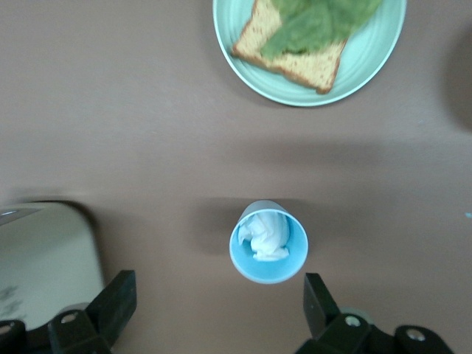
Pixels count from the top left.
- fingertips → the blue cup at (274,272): 15.0 centimetres
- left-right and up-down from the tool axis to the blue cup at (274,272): right by 4.9 centimetres, then down by 4.7 centimetres
